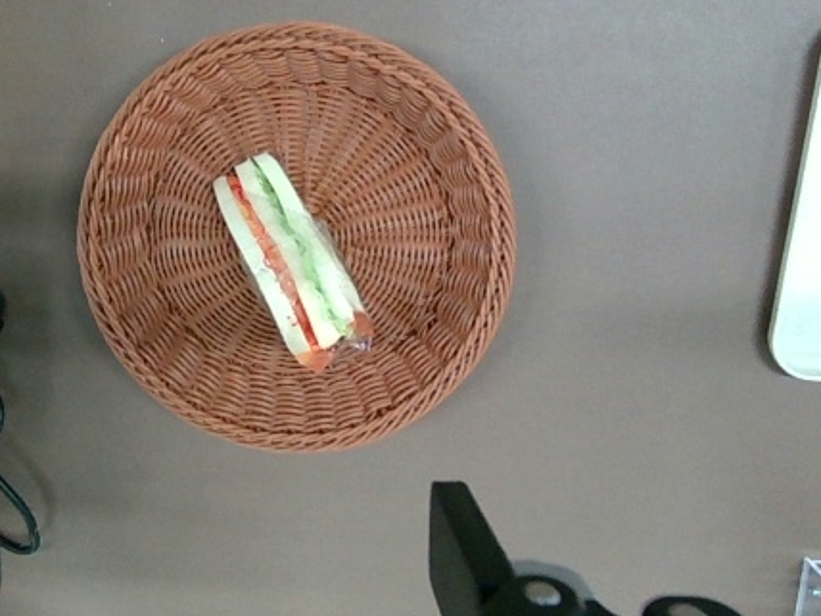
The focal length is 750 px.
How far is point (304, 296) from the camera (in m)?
0.44
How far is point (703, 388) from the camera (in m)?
0.56
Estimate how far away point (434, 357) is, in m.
0.52
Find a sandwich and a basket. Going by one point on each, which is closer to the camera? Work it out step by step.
Sandwich: pixel (288, 263), depth ≈ 45.6 cm
Basket: pixel (165, 344), depth ≈ 53.8 cm
Depths: 45.6 < 53.8
Answer: sandwich
